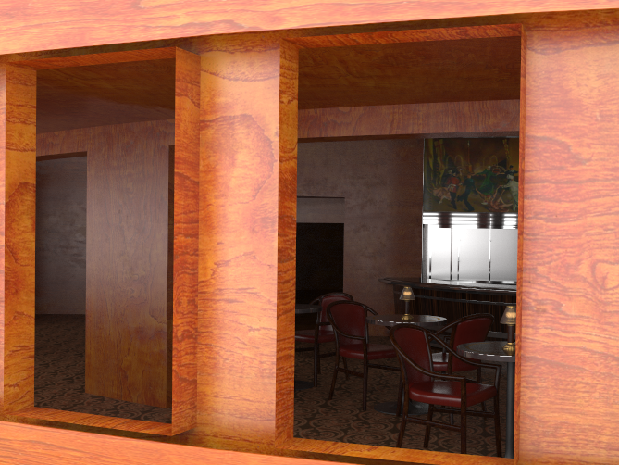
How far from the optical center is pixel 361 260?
1452 centimetres

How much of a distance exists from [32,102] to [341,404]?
388cm

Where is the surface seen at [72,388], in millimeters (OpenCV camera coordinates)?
(-2059, 1363, 7318)

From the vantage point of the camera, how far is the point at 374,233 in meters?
14.5

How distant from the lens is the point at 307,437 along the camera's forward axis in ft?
18.2

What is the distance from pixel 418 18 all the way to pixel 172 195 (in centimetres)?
415

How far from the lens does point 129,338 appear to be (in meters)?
6.76

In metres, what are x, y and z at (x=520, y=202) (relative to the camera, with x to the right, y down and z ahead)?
(0.69, -0.10, 2.64)

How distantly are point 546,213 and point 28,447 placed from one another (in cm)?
220

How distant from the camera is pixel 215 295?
3189 mm

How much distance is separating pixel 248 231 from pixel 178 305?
0.38 meters

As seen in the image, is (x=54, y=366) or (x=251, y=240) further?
(x=54, y=366)

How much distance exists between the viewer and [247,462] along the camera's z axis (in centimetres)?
288

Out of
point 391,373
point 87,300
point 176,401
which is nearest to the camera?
point 176,401

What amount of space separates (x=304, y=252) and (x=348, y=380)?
19.8 meters

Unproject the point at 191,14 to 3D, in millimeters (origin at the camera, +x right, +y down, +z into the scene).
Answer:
(-419, -775, 2986)

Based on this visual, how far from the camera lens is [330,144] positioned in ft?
47.6

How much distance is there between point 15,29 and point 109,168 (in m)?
3.61

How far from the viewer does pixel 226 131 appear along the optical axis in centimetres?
317

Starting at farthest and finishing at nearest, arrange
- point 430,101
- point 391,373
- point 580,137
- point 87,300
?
point 391,373
point 87,300
point 430,101
point 580,137

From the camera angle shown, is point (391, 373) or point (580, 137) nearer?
point (580, 137)

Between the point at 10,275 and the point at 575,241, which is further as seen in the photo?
the point at 10,275

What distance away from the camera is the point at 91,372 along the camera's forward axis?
23.2 feet
